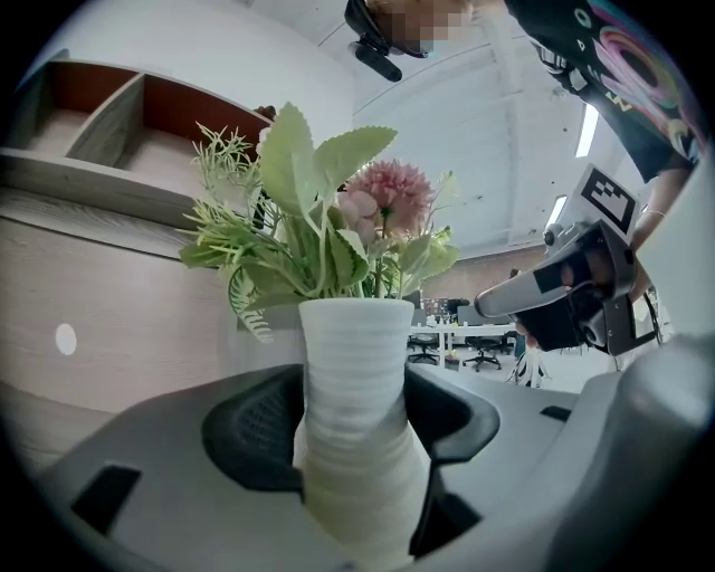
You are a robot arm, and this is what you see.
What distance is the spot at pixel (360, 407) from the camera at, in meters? approx. 0.07 m
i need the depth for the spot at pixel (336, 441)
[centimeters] approx. 7 cm
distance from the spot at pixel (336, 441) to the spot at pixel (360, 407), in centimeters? approx. 3 cm
